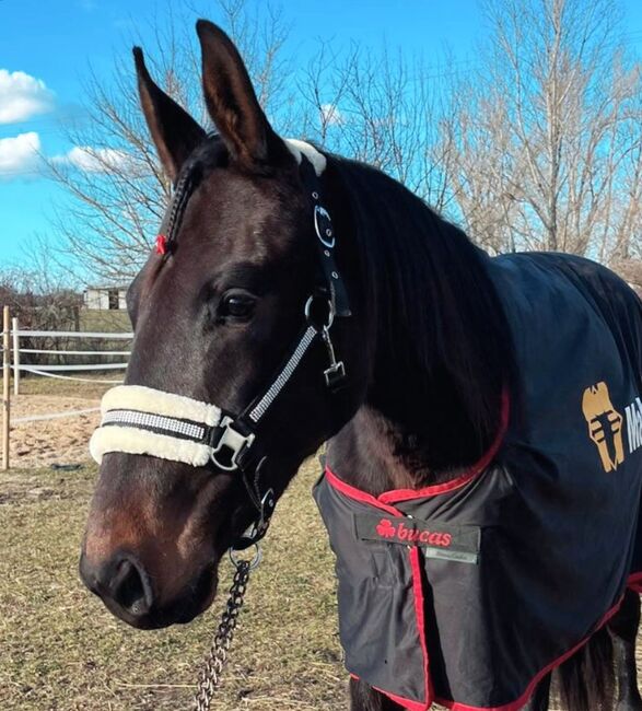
check: width of the halter seen at [208, 420] < 0.45 m? yes
Give the 3D distance separating the halter buckle seen at [230, 445] and the metal chain seen at [222, 639]. Round it. 0.4 m
Which of the two, the metal chain seen at [222, 639] or the halter buckle seen at [230, 445], is further from the camera? the metal chain
